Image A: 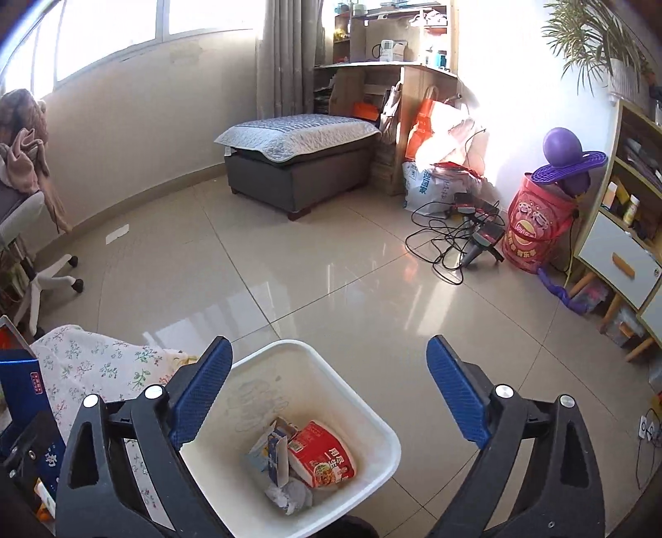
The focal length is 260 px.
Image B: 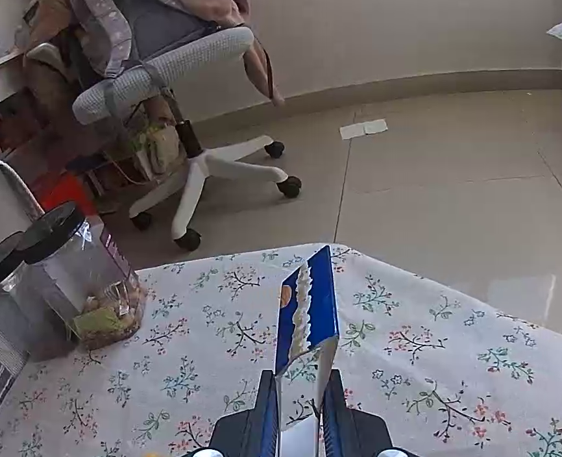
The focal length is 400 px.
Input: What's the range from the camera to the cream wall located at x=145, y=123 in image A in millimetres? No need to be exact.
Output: From where the picture was taken, the cream wall located at x=145, y=123 in image A is about 1061 millimeters away.
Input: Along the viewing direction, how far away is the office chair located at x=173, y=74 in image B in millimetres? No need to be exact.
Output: Seen from the camera, the office chair located at x=173, y=74 in image B lies at a depth of 845 millimeters.
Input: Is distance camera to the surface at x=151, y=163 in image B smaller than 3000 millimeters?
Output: yes
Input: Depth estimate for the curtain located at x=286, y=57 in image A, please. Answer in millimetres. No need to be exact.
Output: Measured from the camera, the curtain located at x=286, y=57 in image A is 1102 millimeters away.
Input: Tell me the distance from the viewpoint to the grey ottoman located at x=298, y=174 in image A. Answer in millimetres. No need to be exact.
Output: Along the camera's viewing axis, the grey ottoman located at x=298, y=174 in image A is 938 millimeters out.
